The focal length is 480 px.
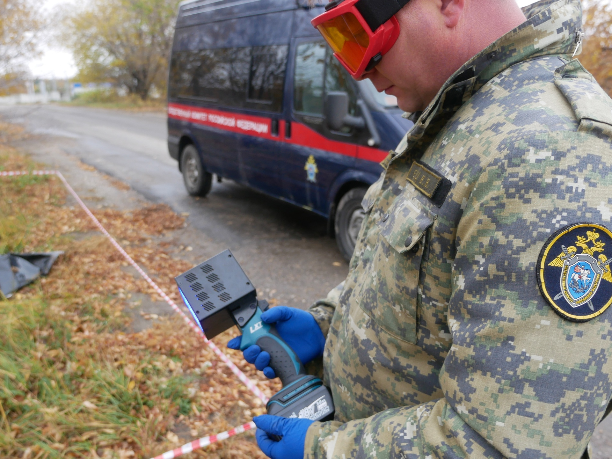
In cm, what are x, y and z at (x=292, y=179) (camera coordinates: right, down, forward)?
(-15, -54, 514)

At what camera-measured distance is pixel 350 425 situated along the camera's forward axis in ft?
3.55

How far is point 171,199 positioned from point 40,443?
16.6ft

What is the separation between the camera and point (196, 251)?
5.03 metres

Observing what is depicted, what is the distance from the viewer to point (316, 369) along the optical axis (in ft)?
5.53

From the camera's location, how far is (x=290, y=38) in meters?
4.86

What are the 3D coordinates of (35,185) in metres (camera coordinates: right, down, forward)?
(-4.08, -0.67, 6.91)

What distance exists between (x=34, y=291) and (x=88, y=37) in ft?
94.2

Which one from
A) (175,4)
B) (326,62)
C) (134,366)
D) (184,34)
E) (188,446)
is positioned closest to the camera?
(188,446)

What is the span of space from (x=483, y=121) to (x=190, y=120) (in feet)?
20.7

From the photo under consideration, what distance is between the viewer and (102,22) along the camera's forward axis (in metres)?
26.4

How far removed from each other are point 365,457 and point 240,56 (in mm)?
5319

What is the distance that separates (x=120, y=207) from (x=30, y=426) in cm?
447

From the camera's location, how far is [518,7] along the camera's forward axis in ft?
3.44

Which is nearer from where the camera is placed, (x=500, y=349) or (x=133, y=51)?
(x=500, y=349)

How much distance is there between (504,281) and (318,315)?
935mm

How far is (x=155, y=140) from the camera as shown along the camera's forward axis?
13.0 meters

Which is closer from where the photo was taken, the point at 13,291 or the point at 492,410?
the point at 492,410

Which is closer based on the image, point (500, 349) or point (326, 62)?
point (500, 349)

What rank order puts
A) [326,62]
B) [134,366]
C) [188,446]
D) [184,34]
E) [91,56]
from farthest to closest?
[91,56] → [184,34] → [326,62] → [134,366] → [188,446]

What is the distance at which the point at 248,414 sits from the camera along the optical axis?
269 centimetres

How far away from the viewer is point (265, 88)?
17.2 feet

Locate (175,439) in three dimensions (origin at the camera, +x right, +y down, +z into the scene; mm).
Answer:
(-670, 1070, 2393)
